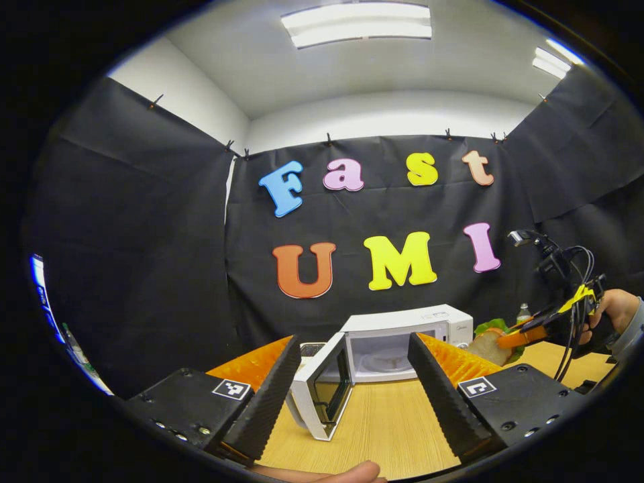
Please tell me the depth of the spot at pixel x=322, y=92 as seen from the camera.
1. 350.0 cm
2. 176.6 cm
2
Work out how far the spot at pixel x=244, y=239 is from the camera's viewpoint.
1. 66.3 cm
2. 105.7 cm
2
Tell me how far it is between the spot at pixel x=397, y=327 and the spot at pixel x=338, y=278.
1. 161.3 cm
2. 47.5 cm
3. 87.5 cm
2
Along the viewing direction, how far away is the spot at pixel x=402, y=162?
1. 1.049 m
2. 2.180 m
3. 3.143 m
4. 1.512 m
1
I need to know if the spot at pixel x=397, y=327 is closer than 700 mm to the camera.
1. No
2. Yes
2
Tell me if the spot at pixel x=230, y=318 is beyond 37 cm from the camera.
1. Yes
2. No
1
